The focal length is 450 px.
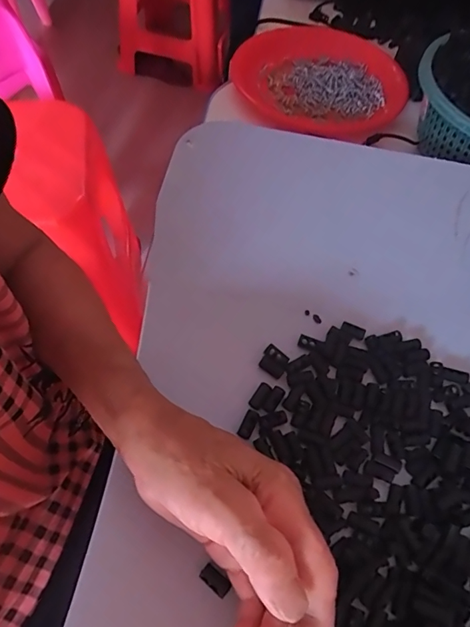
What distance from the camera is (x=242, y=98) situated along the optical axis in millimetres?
596

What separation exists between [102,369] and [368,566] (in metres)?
0.194

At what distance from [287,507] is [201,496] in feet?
0.144

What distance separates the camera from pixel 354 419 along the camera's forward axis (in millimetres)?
306

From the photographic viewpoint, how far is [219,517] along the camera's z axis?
0.651ft

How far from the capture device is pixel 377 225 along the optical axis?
0.475 meters

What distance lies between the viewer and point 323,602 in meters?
0.201

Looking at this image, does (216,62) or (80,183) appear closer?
(80,183)

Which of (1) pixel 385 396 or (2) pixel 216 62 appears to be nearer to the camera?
(1) pixel 385 396

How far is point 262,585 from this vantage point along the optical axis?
19.4 centimetres

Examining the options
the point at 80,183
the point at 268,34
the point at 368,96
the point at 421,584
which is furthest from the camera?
the point at 80,183

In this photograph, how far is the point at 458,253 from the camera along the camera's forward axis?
434mm

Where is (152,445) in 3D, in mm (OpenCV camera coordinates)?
(-41, 65, 221)

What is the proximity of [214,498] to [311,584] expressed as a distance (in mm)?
60

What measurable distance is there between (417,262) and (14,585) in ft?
1.495

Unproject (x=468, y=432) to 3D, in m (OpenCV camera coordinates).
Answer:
(0.153, 0.078, 0.296)

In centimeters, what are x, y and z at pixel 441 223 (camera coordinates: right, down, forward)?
(19.8, -8.6, 43.2)

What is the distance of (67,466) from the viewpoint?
37.0 cm

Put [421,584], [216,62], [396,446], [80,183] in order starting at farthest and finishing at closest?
[216,62] > [80,183] > [396,446] > [421,584]

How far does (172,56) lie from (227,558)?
6.589 ft

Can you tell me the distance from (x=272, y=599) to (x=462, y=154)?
0.472 m

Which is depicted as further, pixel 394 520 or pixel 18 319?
pixel 18 319

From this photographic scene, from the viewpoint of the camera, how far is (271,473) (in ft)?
0.731
